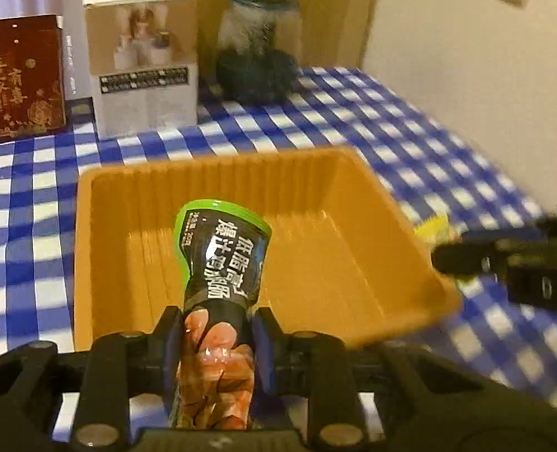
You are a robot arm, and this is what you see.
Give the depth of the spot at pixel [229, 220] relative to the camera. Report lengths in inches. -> Around 6.9 inches.
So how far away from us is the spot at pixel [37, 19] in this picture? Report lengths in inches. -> About 14.6 inches from the camera.
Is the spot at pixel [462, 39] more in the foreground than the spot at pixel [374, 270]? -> No.
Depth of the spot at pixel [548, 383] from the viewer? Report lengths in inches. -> Around 12.5 inches.
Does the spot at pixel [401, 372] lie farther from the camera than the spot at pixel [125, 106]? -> No.
